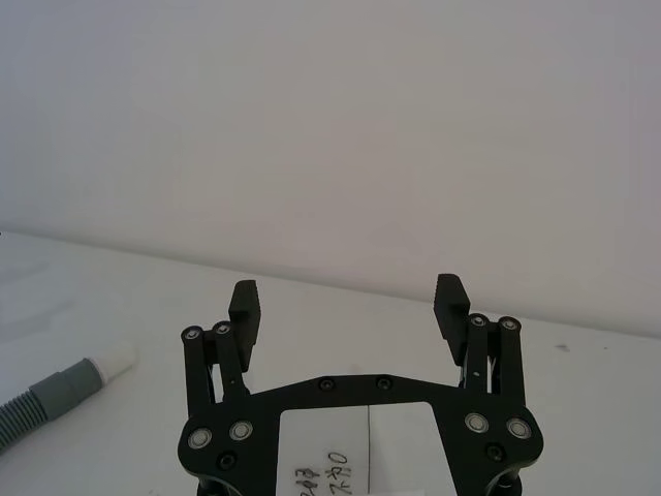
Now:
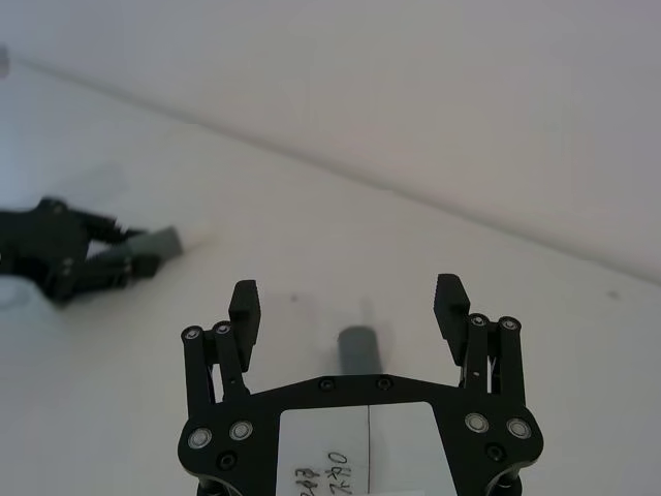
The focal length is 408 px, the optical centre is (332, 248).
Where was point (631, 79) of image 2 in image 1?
[521, 133]
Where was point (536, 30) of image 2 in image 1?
[432, 100]
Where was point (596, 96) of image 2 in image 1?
[496, 151]
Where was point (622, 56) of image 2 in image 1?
[508, 115]
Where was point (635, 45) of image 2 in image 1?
[516, 106]
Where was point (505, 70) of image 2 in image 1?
[413, 138]
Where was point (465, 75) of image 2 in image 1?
[378, 147]
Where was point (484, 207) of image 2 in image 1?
[421, 268]
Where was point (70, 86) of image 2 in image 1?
out of view
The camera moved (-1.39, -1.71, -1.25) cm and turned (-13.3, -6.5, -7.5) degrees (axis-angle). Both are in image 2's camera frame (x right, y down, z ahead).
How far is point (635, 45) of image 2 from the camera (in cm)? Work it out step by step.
In image 1: (516, 106)
Lens distortion: small
Corrected for the turn = (516, 106) rotated by (13.3, 6.5, 7.5) degrees = (629, 9)
Disparity in y = 9 - 45 = -36 px
Pixels from centre = 9 - 248 = -239 px
Depth = (focal length × move down - pixels from centre × move ahead) / disparity = (408 × (-1.71) - (-239) × (-1.25)) / (-36) = (-697.68 - 298.75) / (-36) = -996.43 / (-36) = 27.7 cm
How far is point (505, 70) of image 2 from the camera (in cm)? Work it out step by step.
In image 1: (413, 138)
Lens distortion: small
Corrected for the turn = (413, 138) rotated by (13.3, 6.5, 7.5) degrees = (495, 39)
Disparity in y = 39 - 70 = -31 px
Pixels from centre = 39 - 248 = -209 px
Depth = (focal length × move down - pixels from centre × move ahead) / disparity = (408 × (-1.71) - (-209) × (-1.25)) / (-31) = (-697.68 - 261.25) / (-31) = -958.93 / (-31) = 30.9 cm
